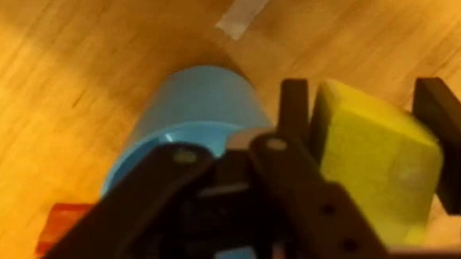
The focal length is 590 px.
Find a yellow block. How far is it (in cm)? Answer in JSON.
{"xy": [379, 151], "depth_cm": 14.8}
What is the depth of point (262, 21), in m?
0.298
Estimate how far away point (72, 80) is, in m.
0.302
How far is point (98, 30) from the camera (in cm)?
29.3
